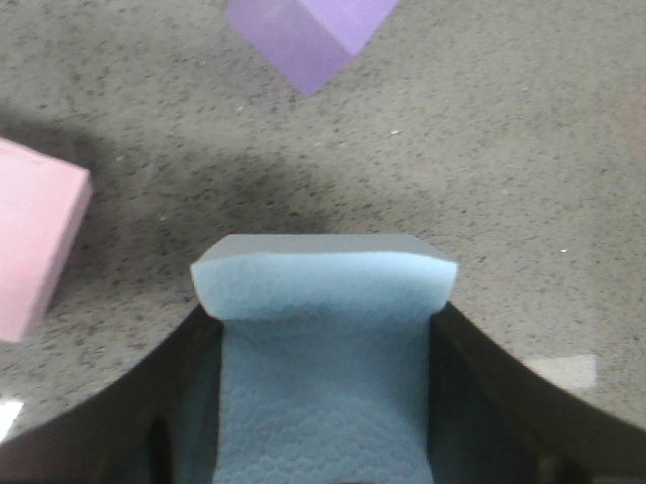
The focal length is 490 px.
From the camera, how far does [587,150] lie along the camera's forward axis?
0.35 metres

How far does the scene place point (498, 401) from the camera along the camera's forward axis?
7.5 centimetres

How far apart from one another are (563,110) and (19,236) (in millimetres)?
332

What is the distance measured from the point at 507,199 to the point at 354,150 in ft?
0.37

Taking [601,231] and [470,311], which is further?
[601,231]

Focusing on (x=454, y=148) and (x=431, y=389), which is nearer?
(x=431, y=389)

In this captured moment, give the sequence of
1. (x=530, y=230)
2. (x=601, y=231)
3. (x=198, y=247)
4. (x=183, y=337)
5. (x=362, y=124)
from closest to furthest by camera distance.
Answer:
(x=183, y=337)
(x=198, y=247)
(x=362, y=124)
(x=530, y=230)
(x=601, y=231)

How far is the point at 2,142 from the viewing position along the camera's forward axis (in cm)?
16.1

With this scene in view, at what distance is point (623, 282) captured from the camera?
356 millimetres

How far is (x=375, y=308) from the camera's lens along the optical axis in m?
0.11

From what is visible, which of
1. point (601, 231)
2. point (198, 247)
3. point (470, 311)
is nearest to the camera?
point (198, 247)

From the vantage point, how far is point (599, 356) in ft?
1.12

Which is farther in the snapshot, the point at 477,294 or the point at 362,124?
the point at 477,294

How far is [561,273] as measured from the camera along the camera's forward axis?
333 mm

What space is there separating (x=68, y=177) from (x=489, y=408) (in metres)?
0.15

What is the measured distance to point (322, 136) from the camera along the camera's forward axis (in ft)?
0.89

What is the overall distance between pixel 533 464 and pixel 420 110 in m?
0.26

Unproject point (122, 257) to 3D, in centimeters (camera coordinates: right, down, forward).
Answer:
(-9.2, 1.7, 22.7)

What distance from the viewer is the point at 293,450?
0.342 feet

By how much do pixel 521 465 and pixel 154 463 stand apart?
51 millimetres

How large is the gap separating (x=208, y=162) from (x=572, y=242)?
24.9 cm

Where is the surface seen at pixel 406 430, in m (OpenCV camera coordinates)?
(0.018, 0.045, 0.107)

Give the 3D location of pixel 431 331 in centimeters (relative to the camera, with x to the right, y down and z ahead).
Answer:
(2.3, 2.4, 10.7)
